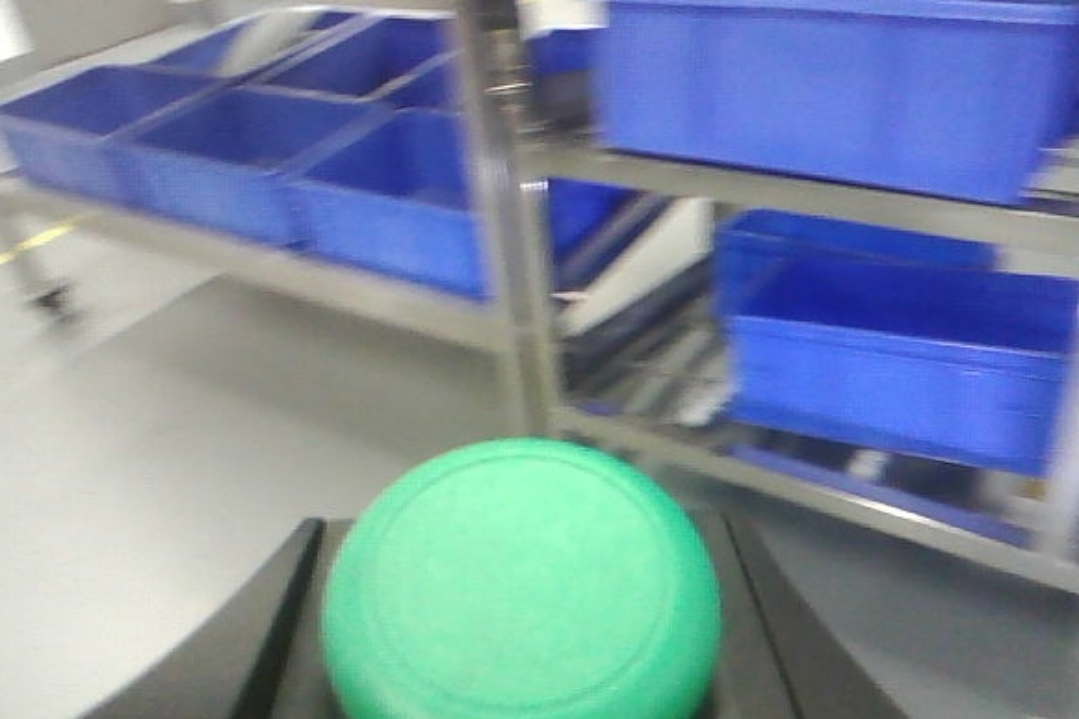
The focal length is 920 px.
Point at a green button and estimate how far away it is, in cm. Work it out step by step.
Location: (520, 621)
Edges: (324, 620), (719, 620)
Apparent size = 719 - 324 = 395 px
Physical size ~ 3.6 cm
Depth = focal length * physical size / apparent size = 920 * 3.6 / 395 = 8.4 cm
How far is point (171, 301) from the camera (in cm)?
231.3
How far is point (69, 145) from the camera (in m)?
1.843
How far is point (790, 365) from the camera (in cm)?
122.6
